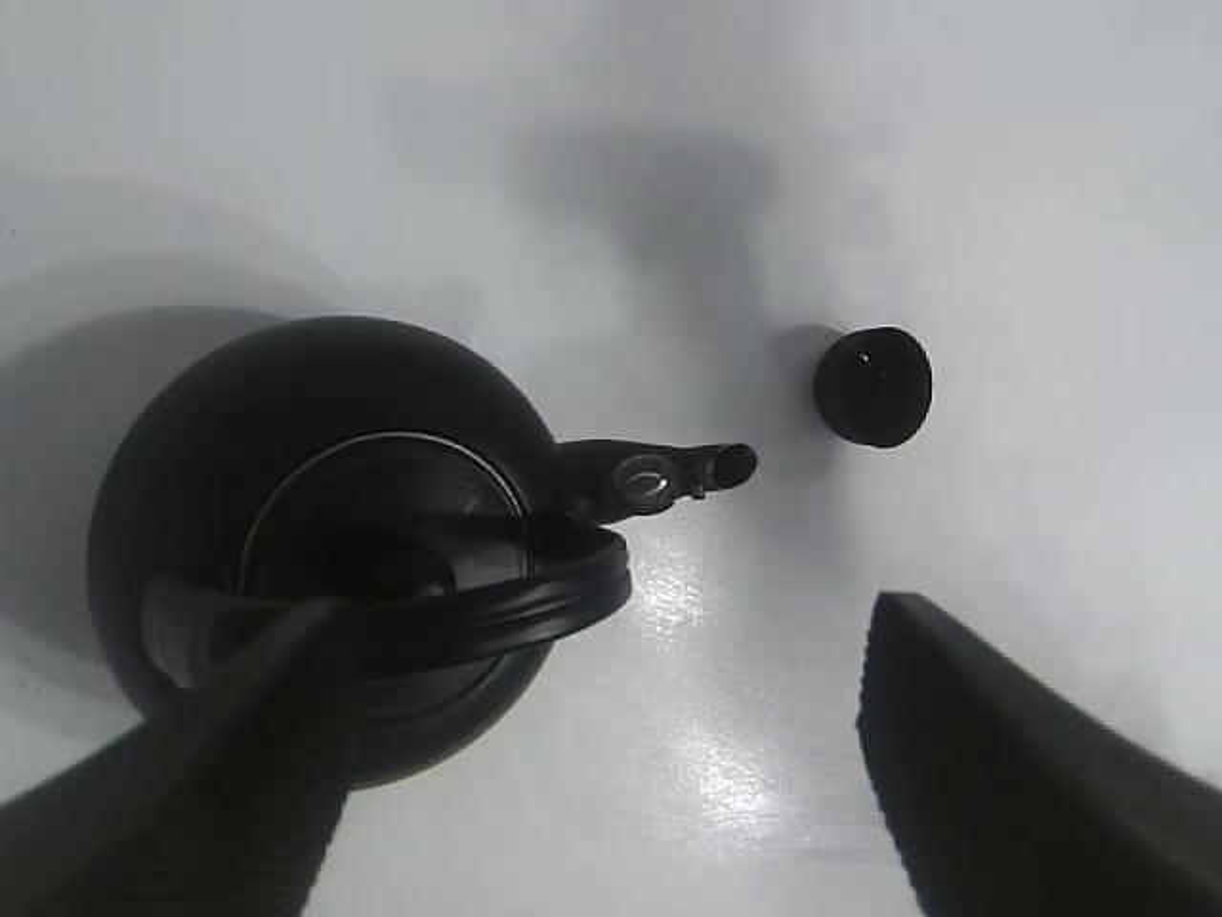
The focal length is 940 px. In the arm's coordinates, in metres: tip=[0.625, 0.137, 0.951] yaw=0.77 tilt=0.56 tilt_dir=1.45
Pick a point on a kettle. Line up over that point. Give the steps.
Kettle: at (350, 459)
Where the gripper would land: (380, 536)
Gap right in the picture ≈ -0.007 m
Gap up in the picture ≈ 0.018 m
Picture right, in the arm's axes = (cos(yaw), sin(yaw)) = (cos(0.77), sin(0.77)) = (0.718, 0.696)
Picture up, in the arm's axes = (-sin(yaw), cos(yaw)) = (-0.696, 0.718)
Move = gap right × picture right + gap up × picture up = -0.007 × (0.718, 0.696) + 0.018 × (-0.696, 0.718) = (-0.018, 0.008) m
Goal = tip + move = (0.625, 0.137) + (-0.018, 0.008) = (0.607, 0.145) m
Length of the move = √((-0.018)² + 0.008²) = 0.01970 m
Lined up already (within 0.02 m)? 0.01970 < 0.02, so yes
